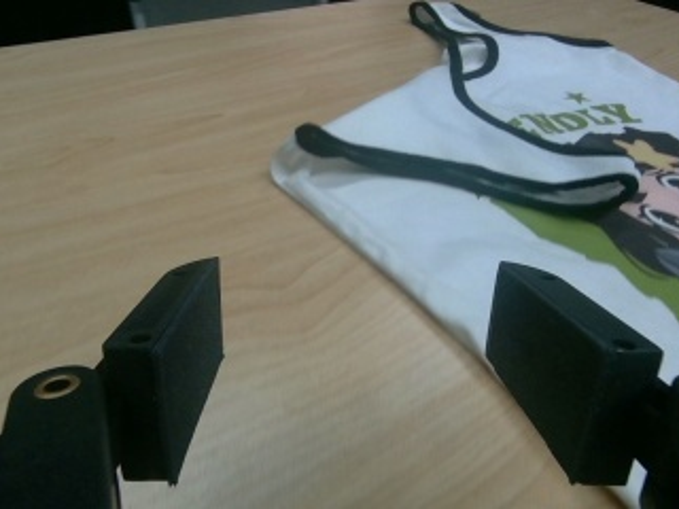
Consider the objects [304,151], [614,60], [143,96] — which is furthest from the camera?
[614,60]

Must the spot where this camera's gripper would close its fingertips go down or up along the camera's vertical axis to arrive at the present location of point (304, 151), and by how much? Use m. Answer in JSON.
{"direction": "up", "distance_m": 0.061}

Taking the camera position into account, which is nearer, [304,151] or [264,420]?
[264,420]

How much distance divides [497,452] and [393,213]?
122 millimetres

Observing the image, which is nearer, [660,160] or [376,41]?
[660,160]

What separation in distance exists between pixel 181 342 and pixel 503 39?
43.9 cm

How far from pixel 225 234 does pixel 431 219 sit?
0.335 ft

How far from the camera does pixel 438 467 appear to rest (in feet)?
0.48

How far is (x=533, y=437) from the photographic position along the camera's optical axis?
6.16 inches

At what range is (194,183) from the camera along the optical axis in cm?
24.8

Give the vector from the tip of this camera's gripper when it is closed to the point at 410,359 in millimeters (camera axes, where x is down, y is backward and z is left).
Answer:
(32, -62, -24)

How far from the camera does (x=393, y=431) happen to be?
0.15 m

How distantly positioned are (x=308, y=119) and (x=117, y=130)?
0.12 meters

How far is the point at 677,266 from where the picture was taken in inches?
8.71

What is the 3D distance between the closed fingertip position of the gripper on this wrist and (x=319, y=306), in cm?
7.9

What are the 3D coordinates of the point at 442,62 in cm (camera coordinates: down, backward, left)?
(-15.7, -38.1, -8.4)

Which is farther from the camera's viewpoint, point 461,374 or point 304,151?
point 304,151

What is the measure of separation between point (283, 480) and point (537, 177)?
205 mm

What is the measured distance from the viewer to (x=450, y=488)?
14.2 centimetres

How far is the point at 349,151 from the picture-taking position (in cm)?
25.3

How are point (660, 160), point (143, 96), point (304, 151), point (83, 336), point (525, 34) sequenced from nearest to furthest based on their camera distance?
point (83, 336) < point (304, 151) < point (660, 160) < point (143, 96) < point (525, 34)

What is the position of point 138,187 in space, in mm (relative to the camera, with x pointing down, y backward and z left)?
(-36, -242, 108)

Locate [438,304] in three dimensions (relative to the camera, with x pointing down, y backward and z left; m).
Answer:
(0.020, -0.190, -0.040)

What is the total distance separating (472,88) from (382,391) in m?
0.27

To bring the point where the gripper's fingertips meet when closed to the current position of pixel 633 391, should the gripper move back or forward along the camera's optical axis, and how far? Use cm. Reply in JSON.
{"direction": "back", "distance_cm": 4.4}

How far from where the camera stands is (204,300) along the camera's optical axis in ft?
0.29

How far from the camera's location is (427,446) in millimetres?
152
